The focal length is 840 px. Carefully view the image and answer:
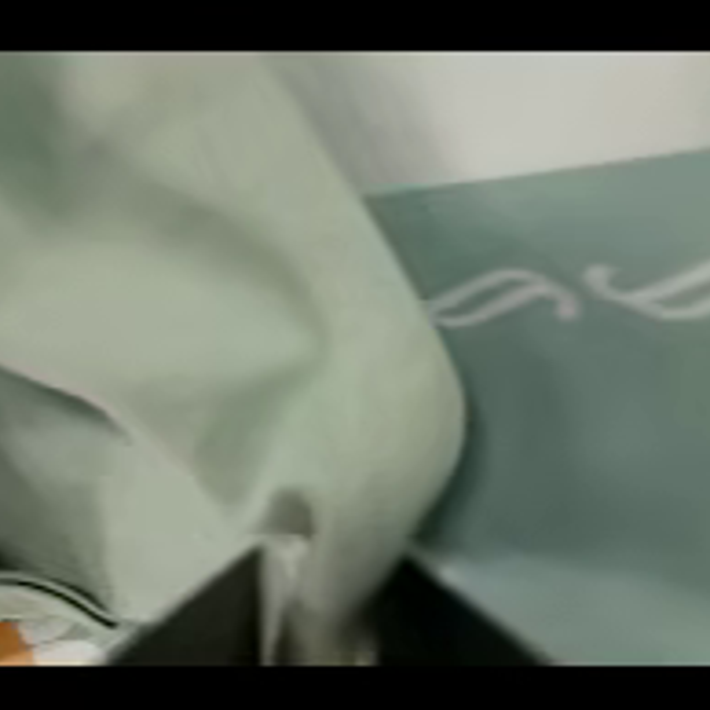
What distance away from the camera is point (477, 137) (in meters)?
0.127

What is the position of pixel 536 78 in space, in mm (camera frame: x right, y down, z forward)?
(25, -38, 121)

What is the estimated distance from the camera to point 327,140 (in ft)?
0.452

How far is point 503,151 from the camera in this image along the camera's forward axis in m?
0.126

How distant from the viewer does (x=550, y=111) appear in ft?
0.398

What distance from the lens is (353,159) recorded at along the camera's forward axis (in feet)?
0.450

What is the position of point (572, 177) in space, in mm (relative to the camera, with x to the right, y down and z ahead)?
(31, -25, 121)

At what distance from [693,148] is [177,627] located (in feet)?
0.348

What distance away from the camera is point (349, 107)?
135mm

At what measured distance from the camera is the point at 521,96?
4.83 inches

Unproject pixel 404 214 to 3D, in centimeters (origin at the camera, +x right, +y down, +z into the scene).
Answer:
(0.8, -2.2, 13.5)

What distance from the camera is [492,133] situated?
12.6cm

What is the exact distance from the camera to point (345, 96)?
5.30 inches

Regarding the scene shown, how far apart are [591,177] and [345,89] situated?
41 millimetres

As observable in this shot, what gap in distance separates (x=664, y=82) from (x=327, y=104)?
5.0 cm

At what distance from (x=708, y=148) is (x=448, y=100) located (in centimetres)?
3.7
